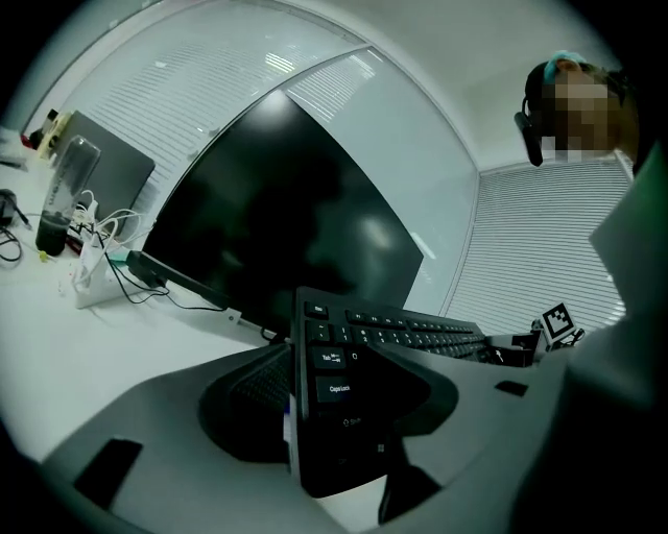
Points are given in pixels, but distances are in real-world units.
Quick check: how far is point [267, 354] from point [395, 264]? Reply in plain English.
Taking depth into account, point [267, 354] and point [395, 264] are 41 cm apart.
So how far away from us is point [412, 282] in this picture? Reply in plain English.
Point [412, 282] lies at roughly 49 cm from the camera.
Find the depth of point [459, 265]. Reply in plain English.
The depth at point [459, 265] is 80 cm.
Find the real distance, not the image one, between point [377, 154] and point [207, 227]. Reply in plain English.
Point [377, 154] and point [207, 227] sit about 64 cm from each other.
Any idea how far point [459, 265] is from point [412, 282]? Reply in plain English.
A straight line from point [459, 265] to point [412, 282] would be 59 cm long.
